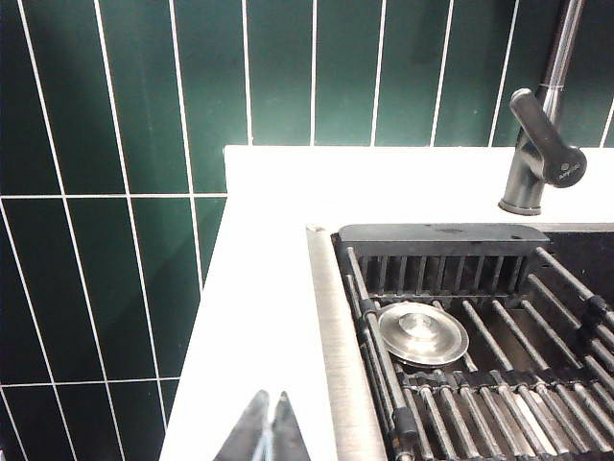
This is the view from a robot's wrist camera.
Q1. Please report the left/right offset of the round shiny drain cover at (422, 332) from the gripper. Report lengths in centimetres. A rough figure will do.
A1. right: 10

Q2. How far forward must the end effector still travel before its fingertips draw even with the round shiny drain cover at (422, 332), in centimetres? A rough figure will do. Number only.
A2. 23

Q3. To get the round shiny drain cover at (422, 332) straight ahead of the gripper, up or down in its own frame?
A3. down

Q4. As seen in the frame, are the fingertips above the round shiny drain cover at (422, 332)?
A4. no

